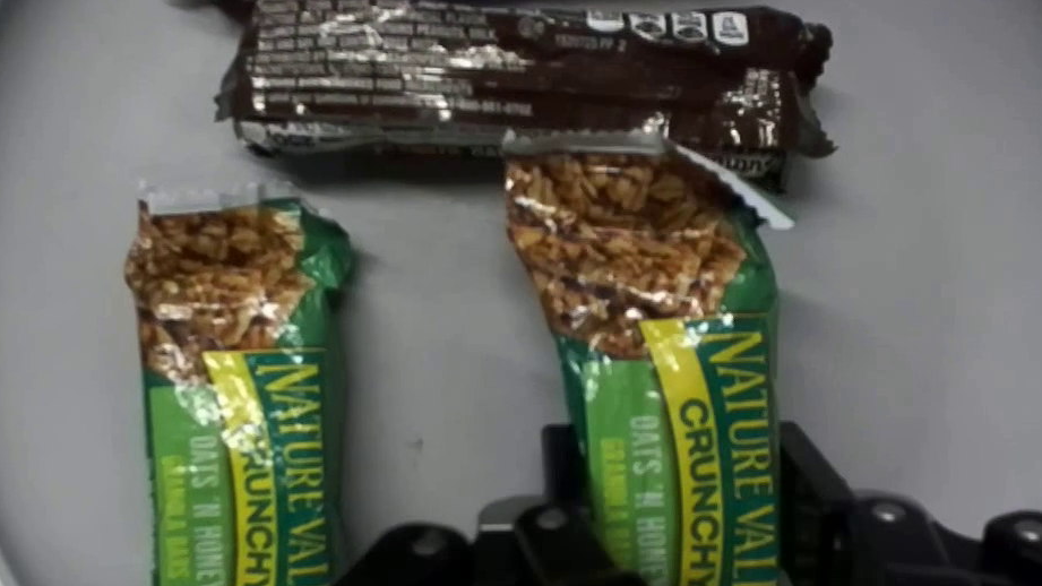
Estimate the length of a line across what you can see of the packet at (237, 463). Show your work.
Physical size ≈ 3.7 cm
Endpoints: (150, 469), (337, 457)
Size in the image = √((337 − 150)² + (469 − 457)²) = 187 px
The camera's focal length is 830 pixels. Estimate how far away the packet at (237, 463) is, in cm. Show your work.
Distance = focal length × physical size ÷ size in the image = 830 × 3.7 ÷ 187 = 16.4 cm
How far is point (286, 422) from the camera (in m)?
0.171
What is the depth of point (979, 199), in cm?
18.7
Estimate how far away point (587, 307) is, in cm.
15.2
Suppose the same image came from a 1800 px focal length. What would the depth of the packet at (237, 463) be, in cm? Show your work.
Distance = focal length × physical size ÷ size in the image = 1800 × 3.7 ÷ 187 = 35.6 cm
